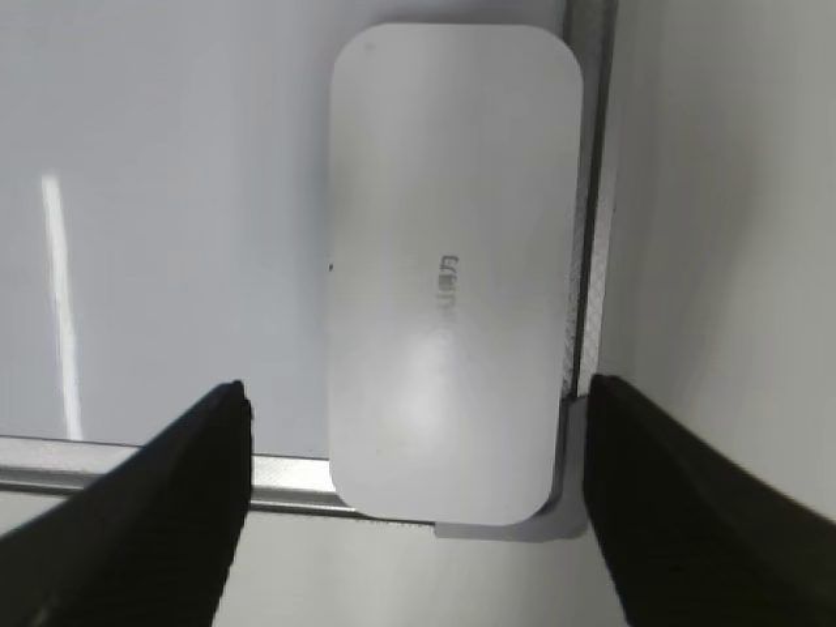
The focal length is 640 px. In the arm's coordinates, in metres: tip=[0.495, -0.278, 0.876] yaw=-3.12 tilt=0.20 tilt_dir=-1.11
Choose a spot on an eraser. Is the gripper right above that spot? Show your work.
Eraser: pixel (451, 261)
Where the gripper would land: (428, 333)
Offset right in the picture ≈ 0.006 m
Offset up in the picture ≈ 0.020 m
Picture right, in the arm's axes = (cos(yaw), sin(yaw)) = (cos(-3.12), sin(-3.12)) = (-1.000, -0.022)
Picture up, in the arm's axes = (-sin(yaw), cos(yaw)) = (0.022, -1.000)
Move = offset right × picture right + offset up × picture up = 0.006 × (-1.000, -0.022) + 0.020 × (0.022, -1.000) = (-0.006, -0.020) m
Target = tip + move = (0.495, -0.278) + (-0.006, -0.020) = (0.489, -0.298) m
Distance to move = √((-0.006)² + (-0.020)²) = 0.021 m
Lined up (within 0.02 m)? 0.021 ≥ 0.02, so no
